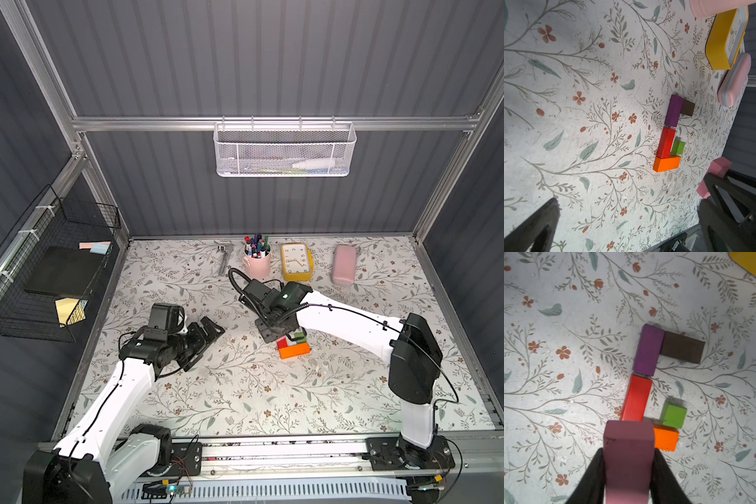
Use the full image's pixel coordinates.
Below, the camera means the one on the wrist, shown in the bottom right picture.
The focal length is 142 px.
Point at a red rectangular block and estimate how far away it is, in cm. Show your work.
Pixel: (637, 398)
Opposite edges: (625, 396), (647, 402)
Apparent span = sqrt((647 - 625)^2 + (402 - 396)^2) = 23 px
Actual span: about 3.0 cm
Depth = focal length * actual span / apparent span = 142 * 3.0 / 23 = 18.5 cm
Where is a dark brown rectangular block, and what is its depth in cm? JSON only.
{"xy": [682, 347], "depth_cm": 19.3}
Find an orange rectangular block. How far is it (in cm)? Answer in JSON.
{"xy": [665, 438], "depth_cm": 20.5}
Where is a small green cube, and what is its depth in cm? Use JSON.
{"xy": [672, 413], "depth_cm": 20.2}
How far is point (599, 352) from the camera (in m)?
0.191
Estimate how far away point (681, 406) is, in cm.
21.4
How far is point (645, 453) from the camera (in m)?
0.078
